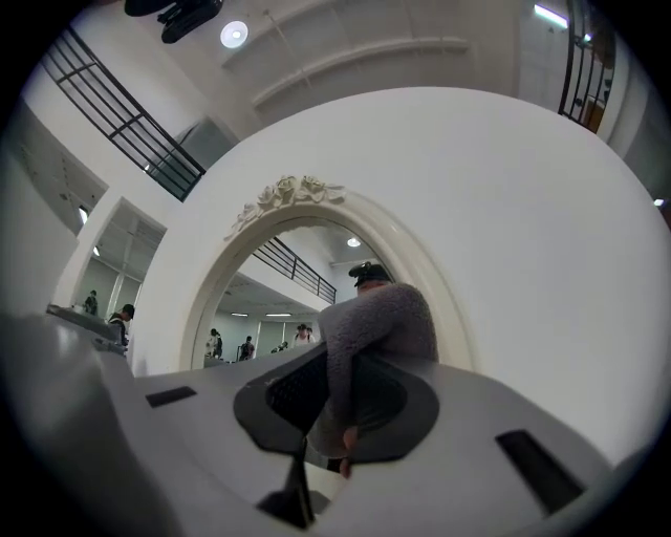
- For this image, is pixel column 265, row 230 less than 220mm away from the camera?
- no
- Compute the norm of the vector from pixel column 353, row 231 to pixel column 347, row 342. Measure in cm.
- 16.8cm
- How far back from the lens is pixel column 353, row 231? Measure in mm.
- 226mm
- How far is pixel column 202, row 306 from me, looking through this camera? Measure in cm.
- 30.8cm
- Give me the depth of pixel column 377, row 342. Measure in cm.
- 9.3cm
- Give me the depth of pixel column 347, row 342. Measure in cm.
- 8.9cm
